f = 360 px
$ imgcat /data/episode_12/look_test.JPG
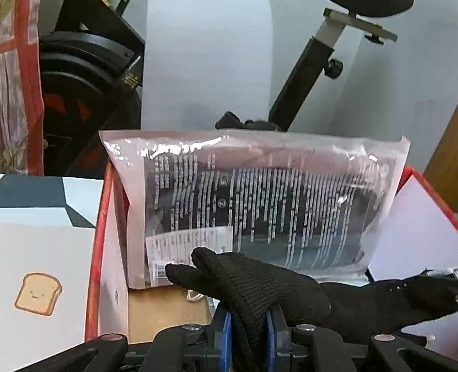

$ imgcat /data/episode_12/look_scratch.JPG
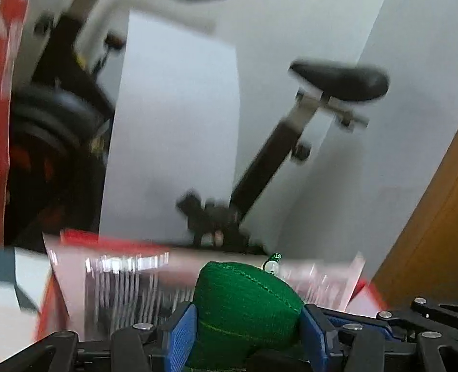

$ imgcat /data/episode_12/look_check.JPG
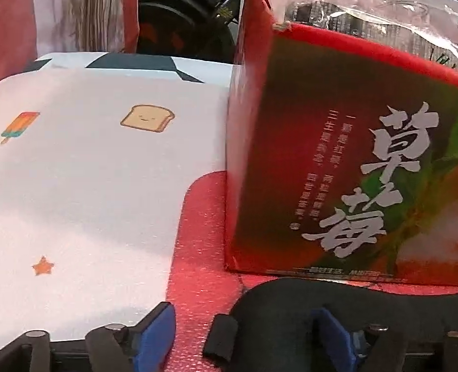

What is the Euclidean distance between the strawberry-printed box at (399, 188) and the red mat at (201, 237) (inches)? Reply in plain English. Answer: That's roughly 4.1 in.
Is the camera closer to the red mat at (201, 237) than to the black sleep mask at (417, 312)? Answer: no
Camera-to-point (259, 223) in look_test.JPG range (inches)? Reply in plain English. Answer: 10.7 in from the camera.
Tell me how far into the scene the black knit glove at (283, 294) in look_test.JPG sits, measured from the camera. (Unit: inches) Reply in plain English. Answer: It's roughly 5.3 in from the lens.
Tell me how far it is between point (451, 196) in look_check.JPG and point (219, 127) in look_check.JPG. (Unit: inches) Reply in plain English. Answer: Estimated: 7.4 in.
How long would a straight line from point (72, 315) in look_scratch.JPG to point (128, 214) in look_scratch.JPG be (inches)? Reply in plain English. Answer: Straight line: 23.0 in.
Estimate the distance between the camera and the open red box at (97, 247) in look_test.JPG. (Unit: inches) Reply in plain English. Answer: 6.8 in from the camera.
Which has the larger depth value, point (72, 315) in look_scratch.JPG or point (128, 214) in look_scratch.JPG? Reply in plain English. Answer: My answer is point (128, 214) in look_scratch.JPG.
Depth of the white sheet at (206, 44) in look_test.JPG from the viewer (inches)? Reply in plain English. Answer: Its depth is about 29.2 in.
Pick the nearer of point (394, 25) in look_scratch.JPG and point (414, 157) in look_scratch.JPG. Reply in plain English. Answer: Point (414, 157) in look_scratch.JPG is nearer.
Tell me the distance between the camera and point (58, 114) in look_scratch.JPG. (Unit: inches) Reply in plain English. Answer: Looks like 27.5 in.
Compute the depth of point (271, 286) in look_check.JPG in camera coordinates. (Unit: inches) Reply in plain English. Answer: I'd say 6.3 in.
